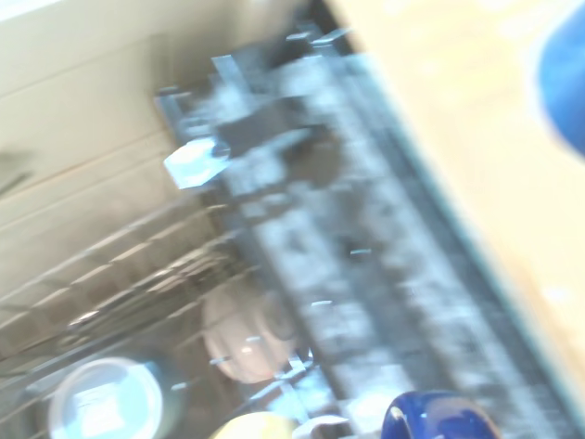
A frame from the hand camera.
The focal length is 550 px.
(1) Give me the range from the camera to the spot at pixel column 449, row 122. Measure in cm. Round it.
Solution: 28
(2) Range to the spot at pixel column 289, row 236? Measure in cm. Round it.
Solution: 33
(3) please estimate depth for the spot at pixel column 546, row 305
Measure in cm. Round it.
Solution: 26
(4) The spot at pixel column 463, row 237 and the spot at pixel column 476, row 201: which is further from the camera?
Solution: spot at pixel column 463, row 237
(5) Checking: how far is the spot at pixel column 495, row 31 from my camera right now? Measure in cm. Round it.
Solution: 29
(6) Depth of the spot at pixel column 554, row 279 from the viewer? Measure in cm. Round it.
Solution: 26
